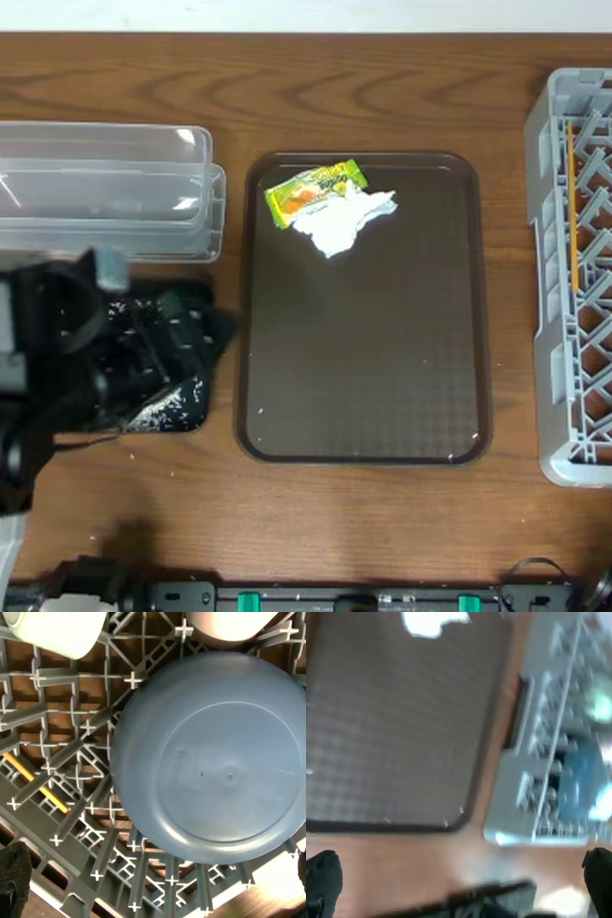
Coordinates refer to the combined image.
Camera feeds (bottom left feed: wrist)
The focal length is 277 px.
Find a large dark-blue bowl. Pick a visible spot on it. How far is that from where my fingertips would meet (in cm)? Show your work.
Where the fingertips would meet: pixel (160, 865), depth ≈ 9.5 cm
Large dark-blue bowl: pixel (221, 765), depth ≈ 21.6 cm
Forward = object depth - fingertip depth = 21.6 - 9.5 = 12.1 cm
Right of the fingertips ≈ 4.8 cm
Down from the fingertips ≈ -3.4 cm
Straight-line distance = √(forward² + right² + down²) = √(12.1² + 4.8² + (-3.4)²) = 13.5 cm
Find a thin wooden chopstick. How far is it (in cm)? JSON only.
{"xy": [20, 766], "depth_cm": 31.8}
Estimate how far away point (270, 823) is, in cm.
23.0
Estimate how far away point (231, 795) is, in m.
0.22
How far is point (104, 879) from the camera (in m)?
0.35
